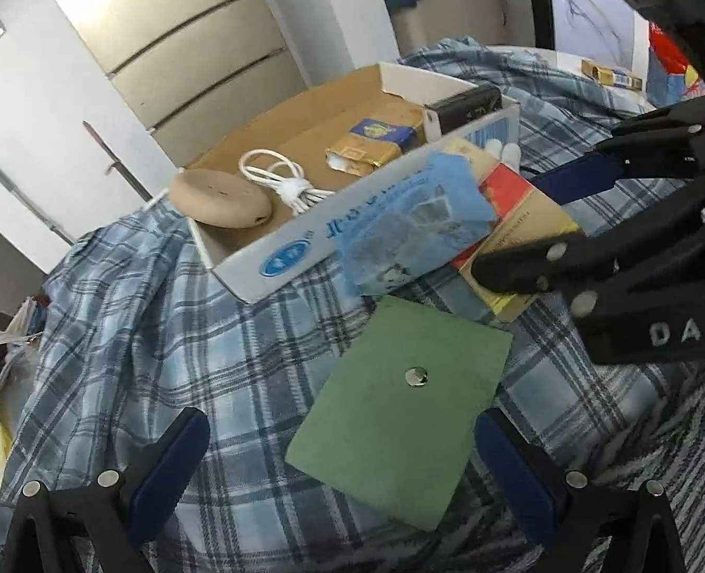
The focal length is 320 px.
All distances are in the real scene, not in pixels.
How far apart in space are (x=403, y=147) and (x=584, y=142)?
163 millimetres

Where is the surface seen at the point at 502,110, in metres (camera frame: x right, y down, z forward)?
(0.104, -0.125, 0.184)

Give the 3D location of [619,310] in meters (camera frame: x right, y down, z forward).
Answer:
(0.058, 0.004, 0.052)

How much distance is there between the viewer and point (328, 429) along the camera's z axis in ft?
0.413

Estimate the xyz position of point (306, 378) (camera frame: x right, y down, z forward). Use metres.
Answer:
(-0.023, 0.045, 0.154)

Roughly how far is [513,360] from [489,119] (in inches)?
6.17

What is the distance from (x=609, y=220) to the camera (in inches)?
6.21

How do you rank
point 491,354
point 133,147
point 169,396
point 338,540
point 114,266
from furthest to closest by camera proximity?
1. point 133,147
2. point 114,266
3. point 169,396
4. point 491,354
5. point 338,540

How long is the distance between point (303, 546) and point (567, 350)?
5.91 inches

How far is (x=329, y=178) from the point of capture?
24.5 centimetres

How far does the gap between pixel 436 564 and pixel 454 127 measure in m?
0.234

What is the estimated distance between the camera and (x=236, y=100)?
86.8 centimetres

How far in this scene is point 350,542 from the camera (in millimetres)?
104

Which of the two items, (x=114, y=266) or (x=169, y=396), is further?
(x=114, y=266)

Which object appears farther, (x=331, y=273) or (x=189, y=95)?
(x=189, y=95)

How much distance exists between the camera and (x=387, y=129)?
9.23 inches

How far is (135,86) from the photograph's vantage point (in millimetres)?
649

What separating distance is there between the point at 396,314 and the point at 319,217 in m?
0.065

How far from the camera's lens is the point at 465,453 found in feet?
0.353

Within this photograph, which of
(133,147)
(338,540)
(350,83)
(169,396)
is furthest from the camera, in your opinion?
(133,147)

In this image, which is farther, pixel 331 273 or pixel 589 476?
pixel 331 273

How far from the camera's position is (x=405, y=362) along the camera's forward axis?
0.140 m

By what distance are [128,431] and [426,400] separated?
0.179 metres
